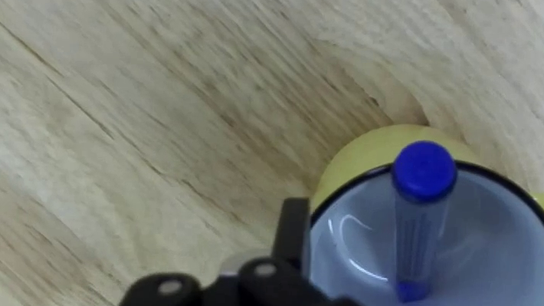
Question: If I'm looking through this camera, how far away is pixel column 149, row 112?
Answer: ~273 mm

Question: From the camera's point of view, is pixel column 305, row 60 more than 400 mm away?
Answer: no

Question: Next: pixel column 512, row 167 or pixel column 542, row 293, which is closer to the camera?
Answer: pixel column 542, row 293

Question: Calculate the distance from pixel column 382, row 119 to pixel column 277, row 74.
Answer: ~53 mm

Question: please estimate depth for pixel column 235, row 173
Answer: ~275 mm

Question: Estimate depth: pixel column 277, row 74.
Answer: ~260 mm

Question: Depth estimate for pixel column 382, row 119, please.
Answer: ~260 mm

